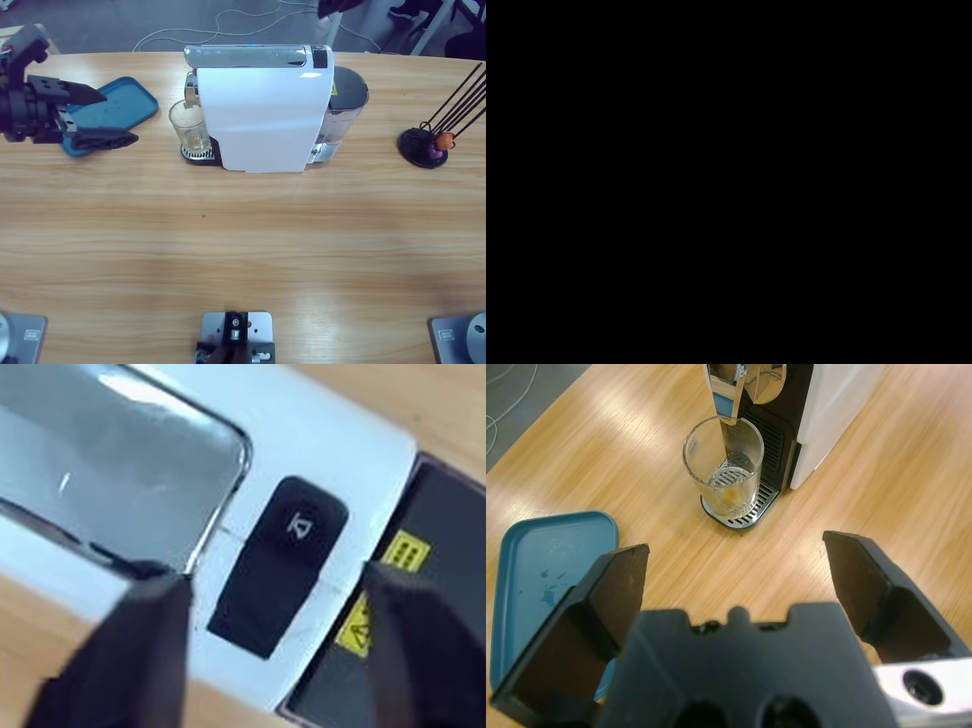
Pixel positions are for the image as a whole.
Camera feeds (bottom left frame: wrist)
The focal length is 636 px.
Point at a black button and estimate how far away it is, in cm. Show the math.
Pixel: (281, 566)
Opposite edges: (239, 644), (317, 487)
Size in the image = √((317 - 239)² + (644 - 487)²) = 175 px
True size ≈ 4.7 cm
Depth = focal length × true size / size in the image = 636 × 4.7 / 175 = 17.1 cm
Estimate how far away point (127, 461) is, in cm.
16.5
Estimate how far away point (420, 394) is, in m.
0.370
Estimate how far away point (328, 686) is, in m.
0.225
